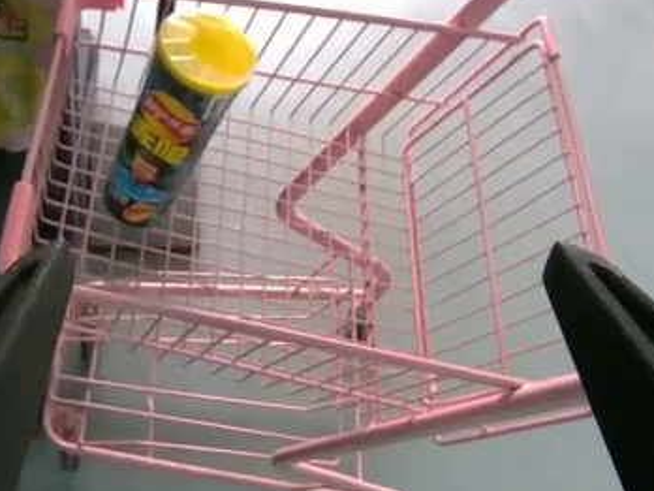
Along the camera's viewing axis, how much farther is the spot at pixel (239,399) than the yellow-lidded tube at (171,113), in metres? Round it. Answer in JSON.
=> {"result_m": 0.7}
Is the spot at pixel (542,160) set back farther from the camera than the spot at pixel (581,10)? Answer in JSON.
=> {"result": false}
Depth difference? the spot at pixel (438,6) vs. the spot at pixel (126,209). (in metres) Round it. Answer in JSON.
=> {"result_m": 1.4}
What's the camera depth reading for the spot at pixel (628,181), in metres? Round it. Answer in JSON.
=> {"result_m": 1.9}
